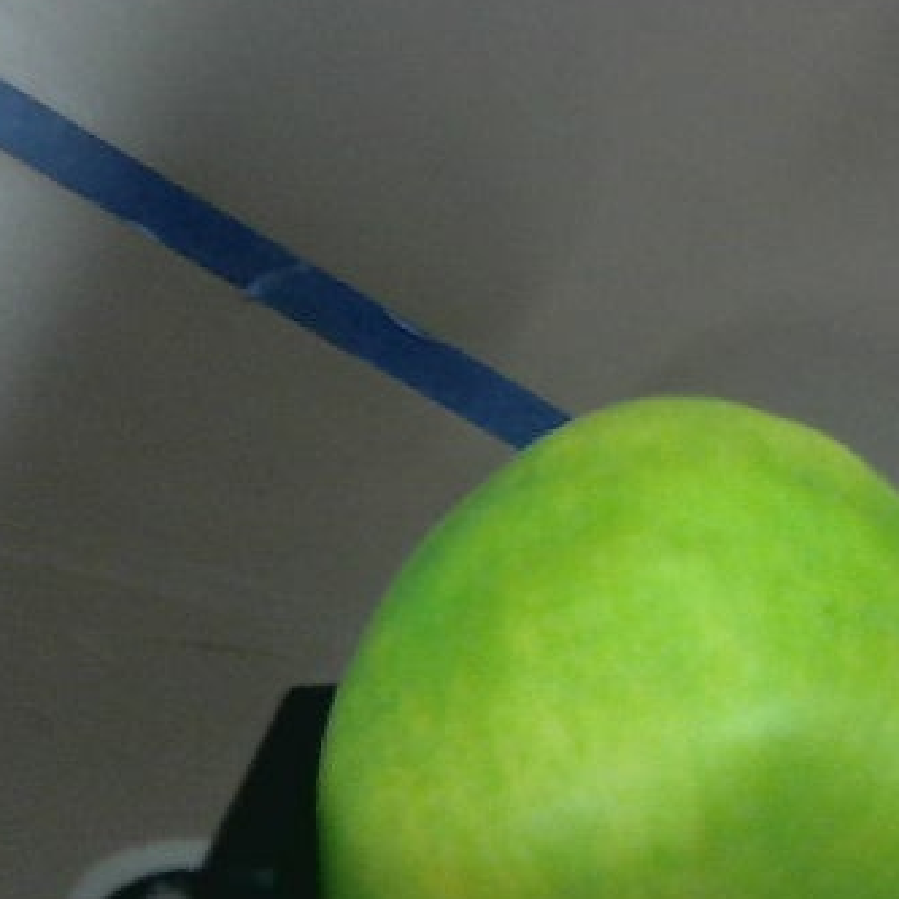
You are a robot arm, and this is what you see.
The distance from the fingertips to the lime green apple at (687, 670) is 23 mm.
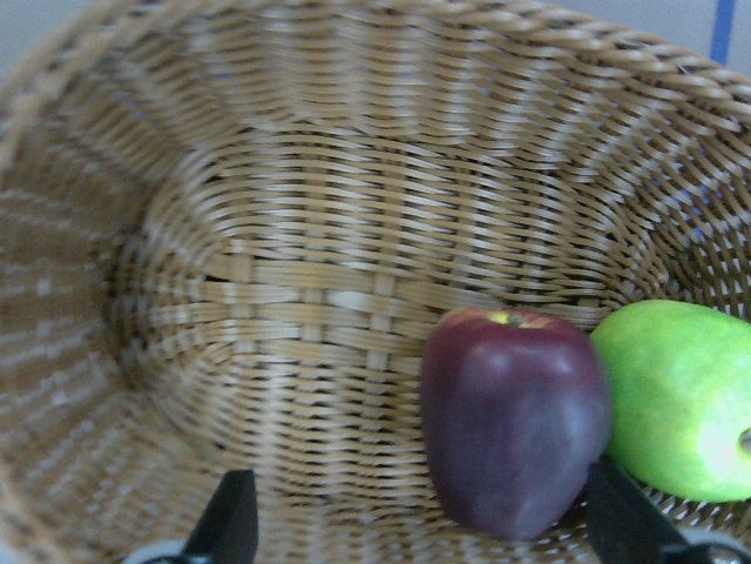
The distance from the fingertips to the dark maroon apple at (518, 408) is 48 mm.
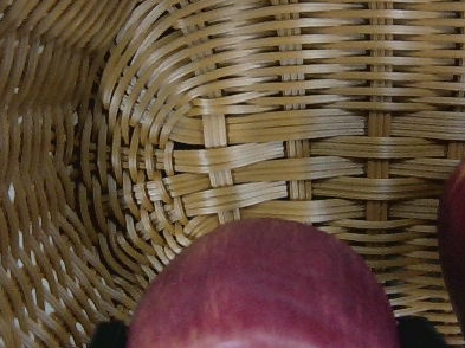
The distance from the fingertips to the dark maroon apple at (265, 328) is 55 mm.
